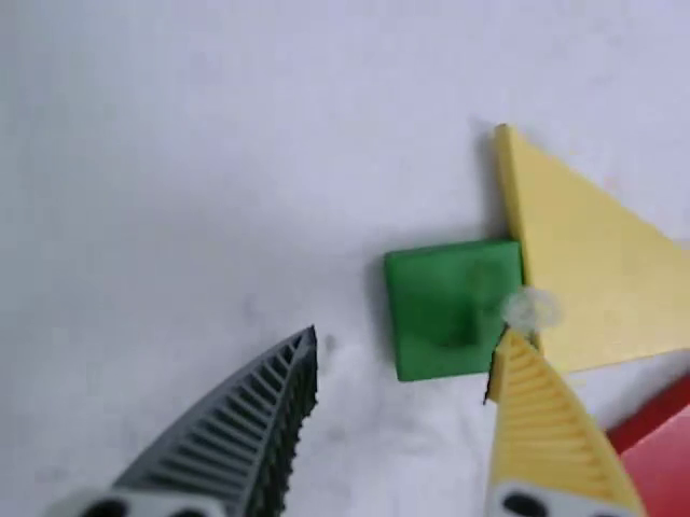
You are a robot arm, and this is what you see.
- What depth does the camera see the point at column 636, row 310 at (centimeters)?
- I'd say 13.3 cm.
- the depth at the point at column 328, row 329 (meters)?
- It's roughly 0.141 m from the lens.
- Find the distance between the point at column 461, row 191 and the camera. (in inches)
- It's roughly 5.4 in from the lens.
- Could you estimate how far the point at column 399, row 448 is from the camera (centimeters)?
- Roughly 14.6 cm.
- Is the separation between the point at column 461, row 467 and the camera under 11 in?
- yes
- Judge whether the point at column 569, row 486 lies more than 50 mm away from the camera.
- yes
